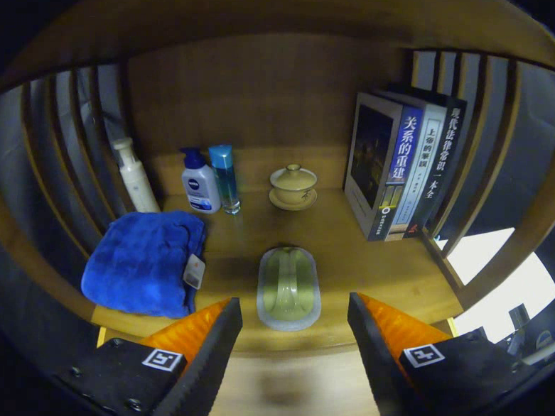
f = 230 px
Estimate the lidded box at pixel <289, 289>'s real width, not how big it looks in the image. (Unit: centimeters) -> The lidded box at pixel <289, 289>: about 7.5 centimeters.
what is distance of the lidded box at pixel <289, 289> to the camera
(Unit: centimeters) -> Close to 23.3 centimeters.
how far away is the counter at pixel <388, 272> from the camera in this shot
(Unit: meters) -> 0.315 meters from the camera.
